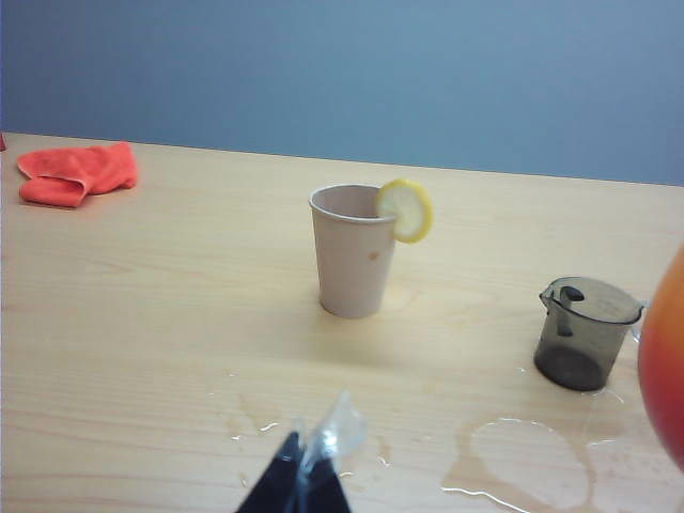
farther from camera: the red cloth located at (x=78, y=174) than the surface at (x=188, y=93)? no
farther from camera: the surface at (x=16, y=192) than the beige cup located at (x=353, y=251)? yes
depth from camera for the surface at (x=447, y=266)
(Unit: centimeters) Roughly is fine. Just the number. 49
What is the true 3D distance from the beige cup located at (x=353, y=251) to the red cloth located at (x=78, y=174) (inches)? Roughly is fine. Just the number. 16
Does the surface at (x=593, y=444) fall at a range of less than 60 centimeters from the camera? yes
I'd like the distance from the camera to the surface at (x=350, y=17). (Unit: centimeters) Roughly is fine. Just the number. 67
